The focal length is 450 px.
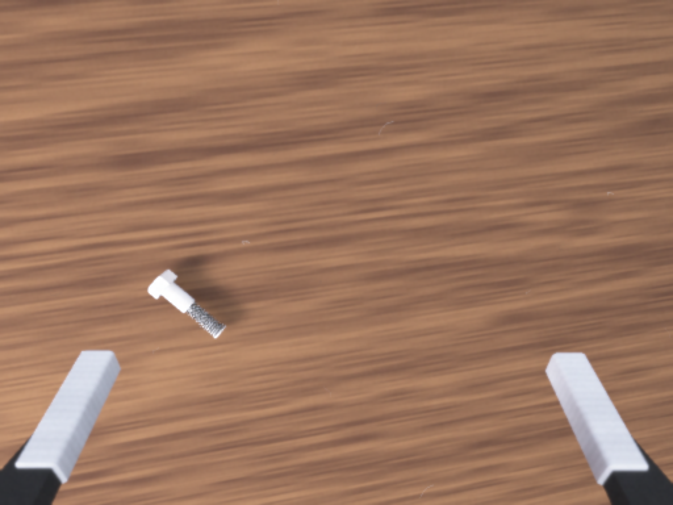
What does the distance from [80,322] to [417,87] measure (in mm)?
203

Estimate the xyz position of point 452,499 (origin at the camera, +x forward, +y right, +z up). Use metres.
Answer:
(0.250, 0.065, -0.138)

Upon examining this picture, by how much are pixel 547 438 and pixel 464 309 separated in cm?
9.1

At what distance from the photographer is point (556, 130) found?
0.781ft

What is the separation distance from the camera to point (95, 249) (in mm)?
215

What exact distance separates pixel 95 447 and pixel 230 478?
0.226 feet

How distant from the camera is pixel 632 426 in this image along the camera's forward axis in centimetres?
26.0

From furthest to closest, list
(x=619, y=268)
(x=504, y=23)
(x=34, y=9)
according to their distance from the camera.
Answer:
(x=619, y=268), (x=504, y=23), (x=34, y=9)

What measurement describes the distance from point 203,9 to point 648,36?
0.231 metres

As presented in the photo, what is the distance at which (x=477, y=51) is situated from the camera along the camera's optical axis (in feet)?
0.751

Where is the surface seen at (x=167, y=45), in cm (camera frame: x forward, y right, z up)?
(21.1, -7.9, 9.7)

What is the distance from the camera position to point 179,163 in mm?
216

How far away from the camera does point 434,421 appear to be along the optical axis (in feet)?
0.803

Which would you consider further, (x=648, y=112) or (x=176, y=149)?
(x=648, y=112)

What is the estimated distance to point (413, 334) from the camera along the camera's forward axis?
0.239m

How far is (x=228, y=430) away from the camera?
0.231m

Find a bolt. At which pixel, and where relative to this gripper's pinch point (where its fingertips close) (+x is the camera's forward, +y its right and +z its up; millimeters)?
(184, 301), offset (101, -71, 4)

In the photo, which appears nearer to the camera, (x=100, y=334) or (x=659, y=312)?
(x=100, y=334)
